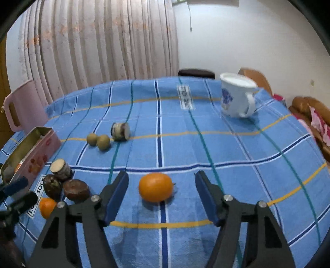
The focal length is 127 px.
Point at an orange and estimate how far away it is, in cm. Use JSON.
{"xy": [155, 190], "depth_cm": 12.7}
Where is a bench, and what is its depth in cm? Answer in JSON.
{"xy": [226, 148], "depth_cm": 19.8}
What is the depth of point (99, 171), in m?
0.18
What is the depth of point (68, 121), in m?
0.33
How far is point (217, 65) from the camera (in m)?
1.89
